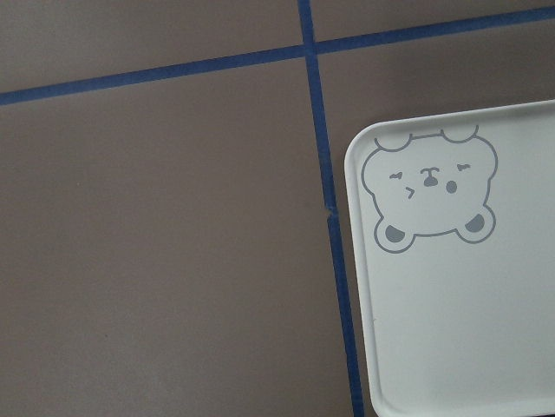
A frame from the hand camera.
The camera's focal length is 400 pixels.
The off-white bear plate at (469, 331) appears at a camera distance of 0.349 m.
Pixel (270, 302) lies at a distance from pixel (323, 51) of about 0.217 m.
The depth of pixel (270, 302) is 0.354 m.
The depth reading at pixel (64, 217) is 0.351 m.
